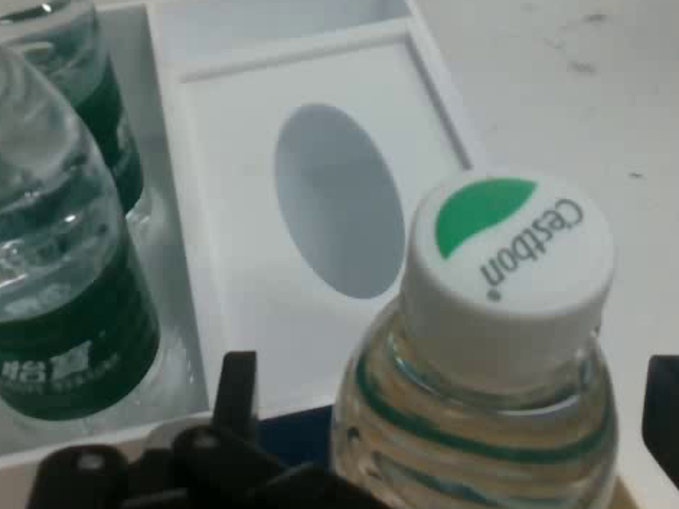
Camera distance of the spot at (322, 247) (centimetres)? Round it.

around 28 cm

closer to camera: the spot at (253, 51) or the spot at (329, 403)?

the spot at (329, 403)

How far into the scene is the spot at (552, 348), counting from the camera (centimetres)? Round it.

around 14 cm

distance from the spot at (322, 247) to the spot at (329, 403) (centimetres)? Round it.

around 6 cm

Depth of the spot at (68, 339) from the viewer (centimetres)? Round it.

around 26 cm

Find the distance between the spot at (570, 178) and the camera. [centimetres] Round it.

around 40 cm

